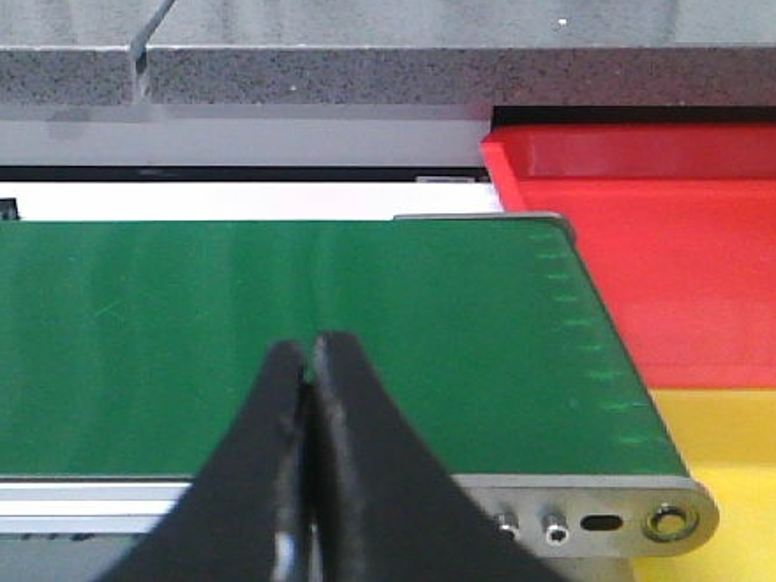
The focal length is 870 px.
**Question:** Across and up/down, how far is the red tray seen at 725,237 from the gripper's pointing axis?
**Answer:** 234 millimeters right; 140 millimeters down

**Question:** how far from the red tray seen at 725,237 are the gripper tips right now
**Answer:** ~448 millimeters

